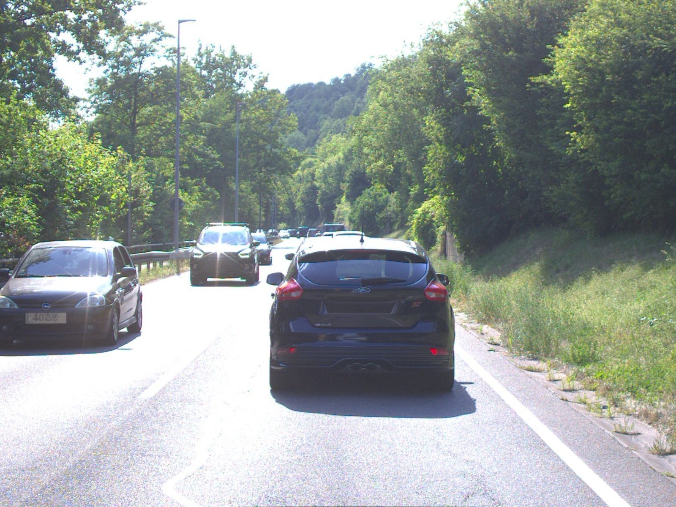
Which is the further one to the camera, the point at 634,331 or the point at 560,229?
the point at 560,229

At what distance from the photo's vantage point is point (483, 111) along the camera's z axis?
4580 centimetres

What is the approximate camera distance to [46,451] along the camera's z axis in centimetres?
1017

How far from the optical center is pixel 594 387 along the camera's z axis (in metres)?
14.3

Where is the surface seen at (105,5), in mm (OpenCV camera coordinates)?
(-6270, -6640, 39061)

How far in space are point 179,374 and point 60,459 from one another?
592cm

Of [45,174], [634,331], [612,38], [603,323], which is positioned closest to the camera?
[634,331]

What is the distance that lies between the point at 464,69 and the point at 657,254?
63.4 feet

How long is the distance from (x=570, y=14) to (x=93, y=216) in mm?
20451

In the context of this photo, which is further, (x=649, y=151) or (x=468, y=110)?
(x=468, y=110)

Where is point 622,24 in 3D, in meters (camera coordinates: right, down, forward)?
(5.54, -4.44, 28.15)

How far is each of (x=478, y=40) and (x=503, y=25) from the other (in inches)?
290

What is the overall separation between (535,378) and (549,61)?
20.1m

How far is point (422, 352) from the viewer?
1305cm

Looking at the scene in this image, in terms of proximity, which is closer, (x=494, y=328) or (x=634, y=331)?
(x=634, y=331)

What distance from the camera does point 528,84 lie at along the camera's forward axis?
35217 mm

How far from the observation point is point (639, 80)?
27988 millimetres

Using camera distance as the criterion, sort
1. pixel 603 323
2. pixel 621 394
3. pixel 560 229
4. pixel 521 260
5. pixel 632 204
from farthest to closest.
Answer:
pixel 560 229 → pixel 521 260 → pixel 632 204 → pixel 603 323 → pixel 621 394

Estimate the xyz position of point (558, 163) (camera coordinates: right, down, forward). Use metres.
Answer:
(5.83, -2.36, 38.24)

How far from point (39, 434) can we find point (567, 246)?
2629cm

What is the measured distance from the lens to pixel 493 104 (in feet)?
129

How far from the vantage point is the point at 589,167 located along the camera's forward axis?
3281 cm

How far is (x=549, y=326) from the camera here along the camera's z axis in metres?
17.5
